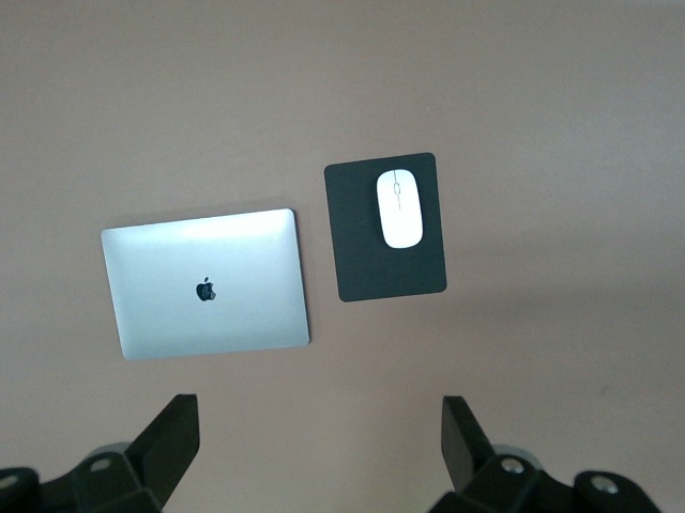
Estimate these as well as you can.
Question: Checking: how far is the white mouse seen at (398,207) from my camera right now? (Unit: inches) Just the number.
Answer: 23.5

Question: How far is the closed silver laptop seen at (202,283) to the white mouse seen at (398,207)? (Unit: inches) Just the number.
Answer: 12.6

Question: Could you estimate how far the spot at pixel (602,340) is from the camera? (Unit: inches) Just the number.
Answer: 24.7

